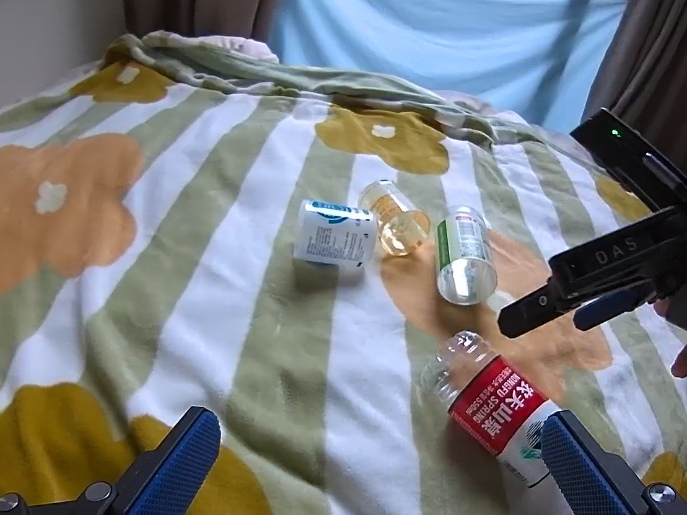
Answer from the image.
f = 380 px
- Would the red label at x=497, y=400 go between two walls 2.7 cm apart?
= No.
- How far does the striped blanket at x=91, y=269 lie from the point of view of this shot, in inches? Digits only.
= 11.4
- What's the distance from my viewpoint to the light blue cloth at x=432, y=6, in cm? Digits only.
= 90.9
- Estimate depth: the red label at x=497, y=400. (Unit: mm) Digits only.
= 254
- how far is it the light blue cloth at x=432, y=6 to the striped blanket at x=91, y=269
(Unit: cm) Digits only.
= 115.9
